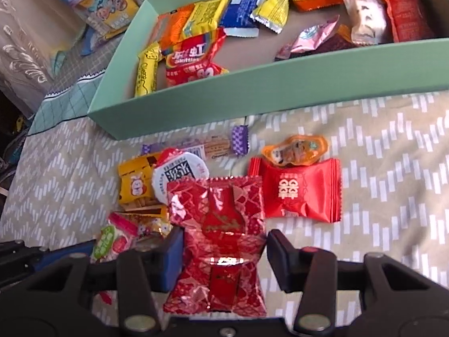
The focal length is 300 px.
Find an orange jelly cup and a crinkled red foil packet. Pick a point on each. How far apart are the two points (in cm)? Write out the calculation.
Orange jelly cup: at (295, 149), depth: about 22.2 cm
Crinkled red foil packet: at (215, 220), depth: about 13.4 cm
Offset in the image plane: about 6.8 cm
Depth offset = 22.2 - 13.4 = 8.8 cm
Straight-line distance = sqrt(offset in the image plane^2 + depth offset^2) = sqrt(6.8^2 + 8.8^2) = 11.1 cm
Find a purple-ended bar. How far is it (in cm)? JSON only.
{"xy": [215, 144], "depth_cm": 26.6}
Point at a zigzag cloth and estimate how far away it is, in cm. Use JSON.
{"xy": [434, 200], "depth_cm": 16.9}
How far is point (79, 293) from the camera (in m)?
0.07
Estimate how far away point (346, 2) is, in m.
0.26
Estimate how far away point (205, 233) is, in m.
0.13
